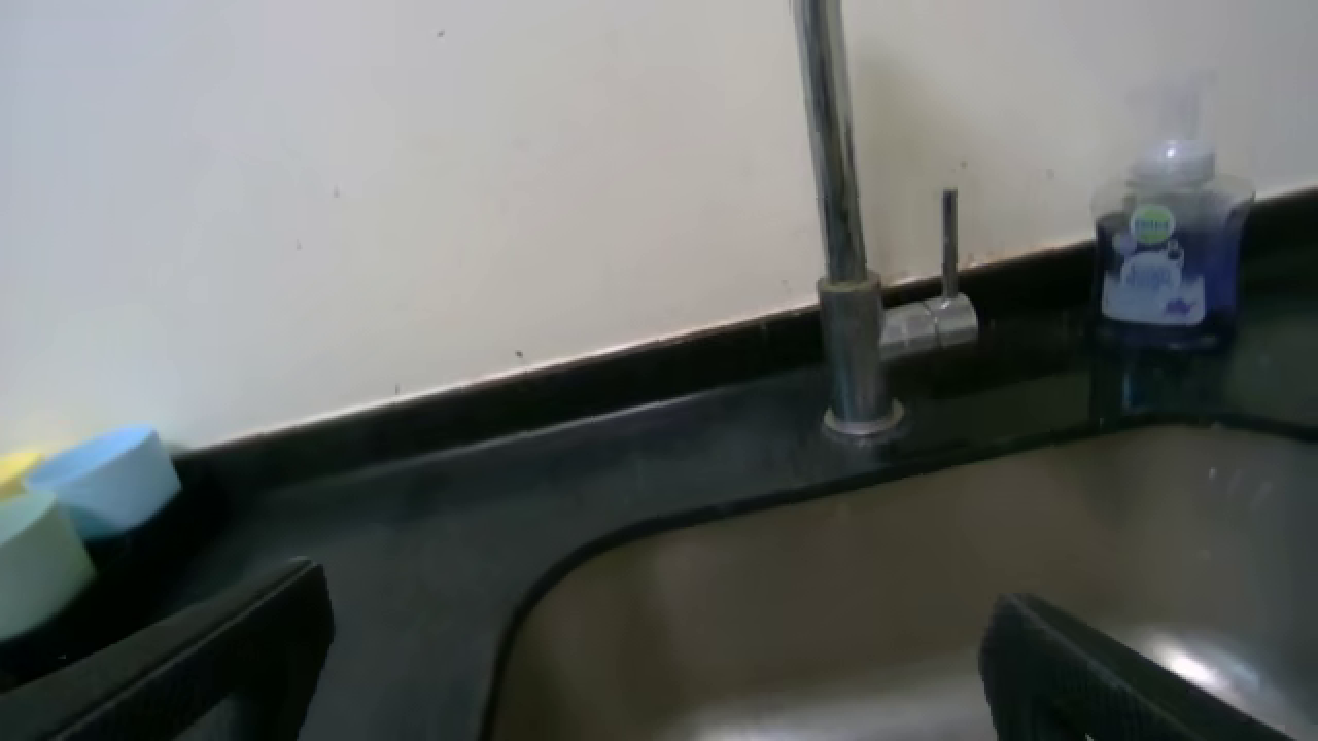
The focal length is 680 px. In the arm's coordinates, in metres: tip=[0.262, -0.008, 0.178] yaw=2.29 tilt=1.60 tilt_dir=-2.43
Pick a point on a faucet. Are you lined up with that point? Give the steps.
Faucet: pixel (872, 338)
Spot straight below the gripper: below the image
Offset right in the image ≈ 0.095 m
Offset up in the image ≈ 0.289 m
Image right, in the arm's axes = (cos(yaw), sin(yaw)) = (cos(2.29), sin(2.29)) = (-0.659, 0.752)
Image up, in the arm's axes = (-sin(yaw), cos(yaw)) = (-0.752, -0.659)
Move = offset right · image right + offset up · image up = 0.095 · (-0.659, 0.752) + 0.289 · (-0.752, -0.659) = (-0.280, -0.119) m
New position = tip + move = (0.262, -0.008) + (-0.280, -0.119) = (-0.018, -0.127) m
Length of the move = √((-0.280)² + (-0.119)²) = 0.304 m
Lined up (within 0.02 m)? 0.304 ≥ 0.02, so no
